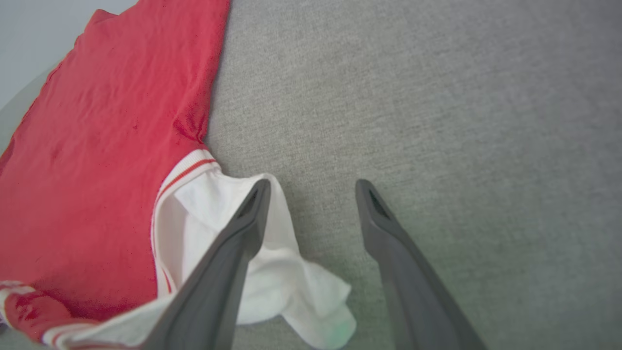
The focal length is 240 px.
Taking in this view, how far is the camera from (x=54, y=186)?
0.677 feet

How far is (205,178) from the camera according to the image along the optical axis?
0.447 feet

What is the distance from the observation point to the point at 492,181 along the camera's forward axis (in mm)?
102

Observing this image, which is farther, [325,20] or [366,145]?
[325,20]

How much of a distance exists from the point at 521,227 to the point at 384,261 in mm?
66

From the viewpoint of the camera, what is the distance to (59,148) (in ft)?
0.744

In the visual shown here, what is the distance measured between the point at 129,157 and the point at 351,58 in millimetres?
181

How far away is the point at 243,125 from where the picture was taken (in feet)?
0.495

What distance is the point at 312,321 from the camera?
0.108m

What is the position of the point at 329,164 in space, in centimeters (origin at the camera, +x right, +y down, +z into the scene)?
(1.0, -0.4, 12.6)

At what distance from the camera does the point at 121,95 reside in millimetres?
215

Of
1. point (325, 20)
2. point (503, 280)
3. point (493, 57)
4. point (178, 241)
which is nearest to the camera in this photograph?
point (503, 280)

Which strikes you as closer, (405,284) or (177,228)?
(405,284)

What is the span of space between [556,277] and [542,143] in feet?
0.182

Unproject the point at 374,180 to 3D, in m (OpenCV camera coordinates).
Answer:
(0.032, 0.004, 0.117)

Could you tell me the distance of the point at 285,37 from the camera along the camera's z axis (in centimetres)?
16.5

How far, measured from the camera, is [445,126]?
0.114m

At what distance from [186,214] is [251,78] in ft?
0.320

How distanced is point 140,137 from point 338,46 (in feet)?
0.545

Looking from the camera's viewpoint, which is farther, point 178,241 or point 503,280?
point 178,241

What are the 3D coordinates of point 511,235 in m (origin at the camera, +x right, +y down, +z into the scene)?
(0.084, 0.026, 0.096)

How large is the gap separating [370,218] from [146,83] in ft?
0.749

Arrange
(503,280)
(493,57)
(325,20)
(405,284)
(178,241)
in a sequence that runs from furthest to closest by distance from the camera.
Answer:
(325,20) → (178,241) → (493,57) → (503,280) → (405,284)
